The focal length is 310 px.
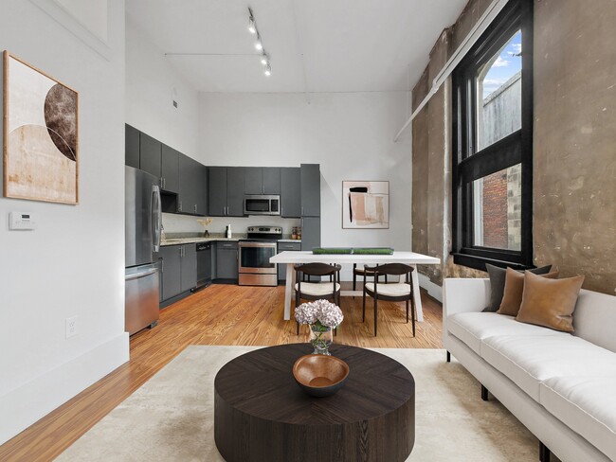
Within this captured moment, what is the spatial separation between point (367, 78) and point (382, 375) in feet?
17.5

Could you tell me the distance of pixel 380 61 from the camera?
497 centimetres

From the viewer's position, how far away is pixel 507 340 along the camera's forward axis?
1780 mm

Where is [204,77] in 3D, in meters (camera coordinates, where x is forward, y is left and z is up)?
(5.55, 1.87, 2.78)

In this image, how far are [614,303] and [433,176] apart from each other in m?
3.26

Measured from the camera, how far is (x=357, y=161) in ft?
20.2

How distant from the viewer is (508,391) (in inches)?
65.2

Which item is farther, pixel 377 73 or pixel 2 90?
pixel 377 73

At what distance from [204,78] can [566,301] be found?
600 centimetres

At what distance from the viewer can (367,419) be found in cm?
118

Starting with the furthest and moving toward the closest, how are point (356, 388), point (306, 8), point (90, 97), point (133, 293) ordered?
point (306, 8)
point (133, 293)
point (90, 97)
point (356, 388)

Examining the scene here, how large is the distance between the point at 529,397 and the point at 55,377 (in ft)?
8.77

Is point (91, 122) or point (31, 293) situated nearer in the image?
point (31, 293)

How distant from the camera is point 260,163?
6.18 metres

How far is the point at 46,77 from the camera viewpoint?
1834mm

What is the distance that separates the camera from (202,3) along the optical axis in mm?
3660

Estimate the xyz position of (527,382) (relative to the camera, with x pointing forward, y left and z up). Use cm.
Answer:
(149, -106, -73)

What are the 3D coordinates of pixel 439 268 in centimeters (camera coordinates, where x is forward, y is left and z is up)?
(454, -194, -55)

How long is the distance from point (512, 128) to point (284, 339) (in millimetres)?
3173

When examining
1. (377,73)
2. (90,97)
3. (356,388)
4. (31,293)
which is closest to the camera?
(356,388)

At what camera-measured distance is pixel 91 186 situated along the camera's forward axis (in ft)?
7.29

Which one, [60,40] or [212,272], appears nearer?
[60,40]

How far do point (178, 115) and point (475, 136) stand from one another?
4692 mm
